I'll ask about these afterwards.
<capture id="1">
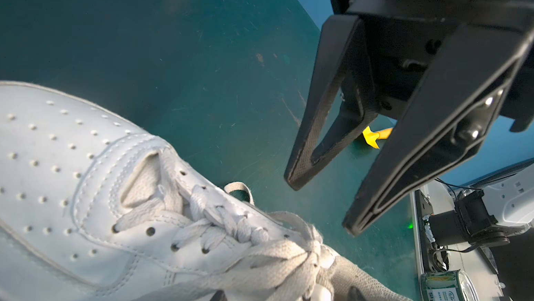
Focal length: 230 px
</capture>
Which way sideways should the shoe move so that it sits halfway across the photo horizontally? right
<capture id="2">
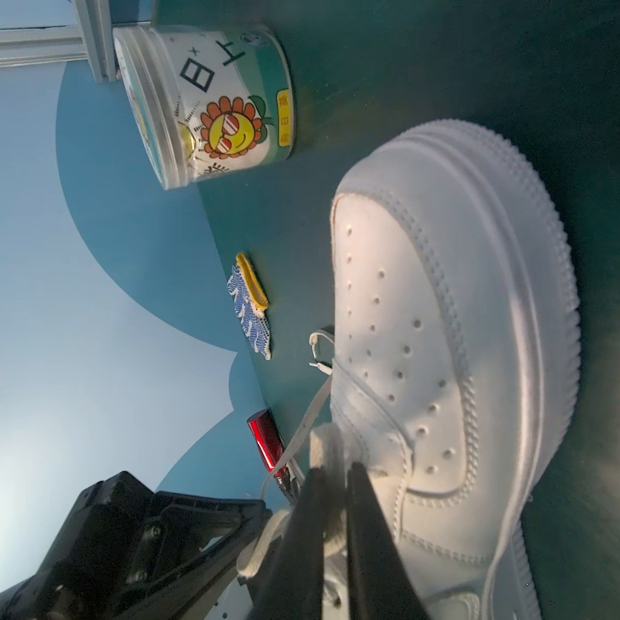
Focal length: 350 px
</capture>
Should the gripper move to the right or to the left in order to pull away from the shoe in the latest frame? left
